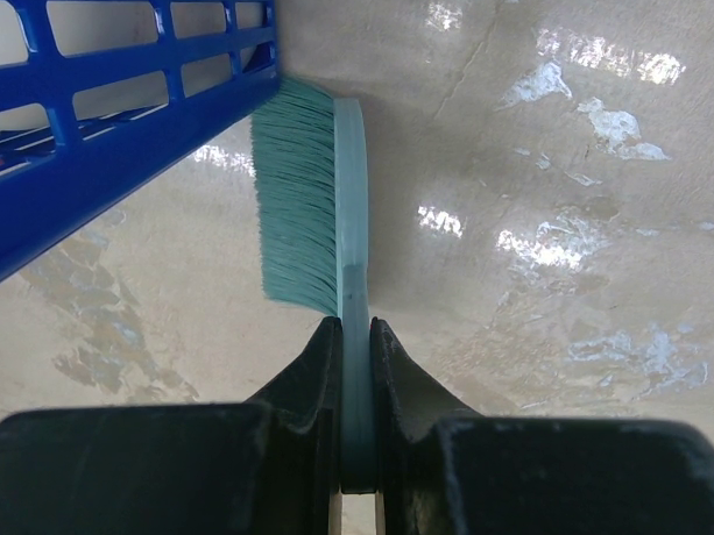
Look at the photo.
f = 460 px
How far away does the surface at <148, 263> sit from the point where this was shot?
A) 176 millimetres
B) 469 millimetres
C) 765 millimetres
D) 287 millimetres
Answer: D
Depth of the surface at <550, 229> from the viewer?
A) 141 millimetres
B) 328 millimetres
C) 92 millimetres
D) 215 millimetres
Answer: D
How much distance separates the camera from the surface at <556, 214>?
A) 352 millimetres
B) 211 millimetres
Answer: B
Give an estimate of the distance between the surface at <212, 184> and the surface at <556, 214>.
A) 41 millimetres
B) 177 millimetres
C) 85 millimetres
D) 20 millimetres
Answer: B
